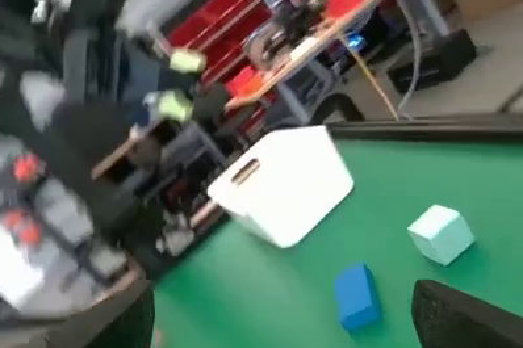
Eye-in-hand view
> If someone accidentally deleted half the image and the block at x=439, y=230 survived, which half went, right or left?
left
> If this picture were projected onto a translucent screen, which side would the block at x=439, y=230 be on for someone watching from behind it: right or left?
left
